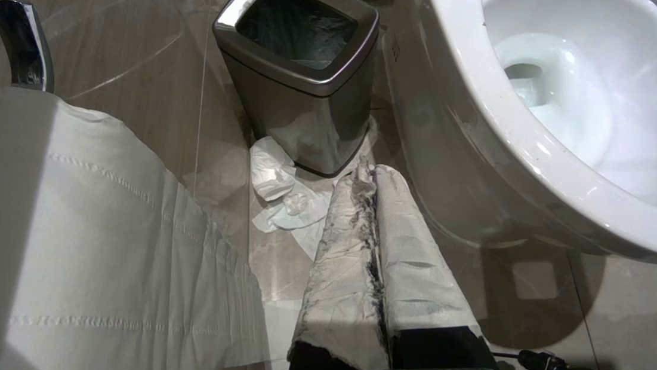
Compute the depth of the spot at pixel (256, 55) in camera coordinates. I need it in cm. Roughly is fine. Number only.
59

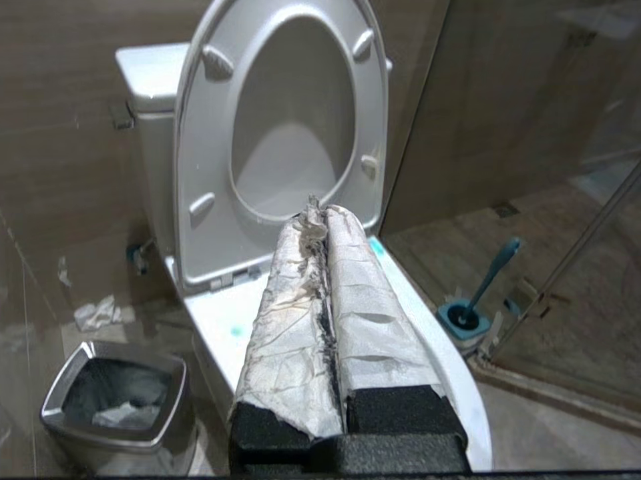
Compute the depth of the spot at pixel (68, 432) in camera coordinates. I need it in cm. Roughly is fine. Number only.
67

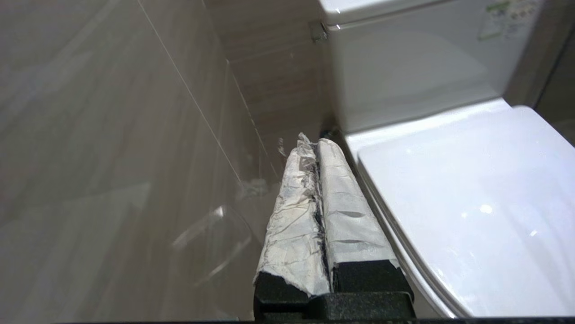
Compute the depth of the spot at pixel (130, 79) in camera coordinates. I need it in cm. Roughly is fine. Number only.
34

